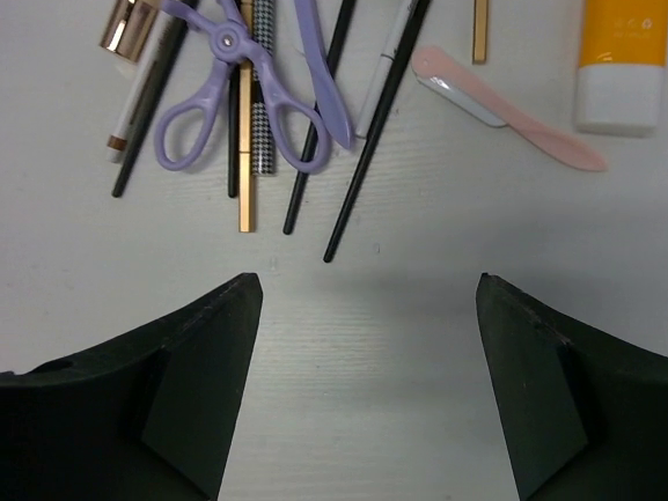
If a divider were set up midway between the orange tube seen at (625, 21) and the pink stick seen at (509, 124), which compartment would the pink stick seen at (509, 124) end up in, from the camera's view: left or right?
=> left
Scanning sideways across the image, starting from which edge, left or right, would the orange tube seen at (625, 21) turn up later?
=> left
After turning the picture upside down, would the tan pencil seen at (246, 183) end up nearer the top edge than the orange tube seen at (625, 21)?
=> yes
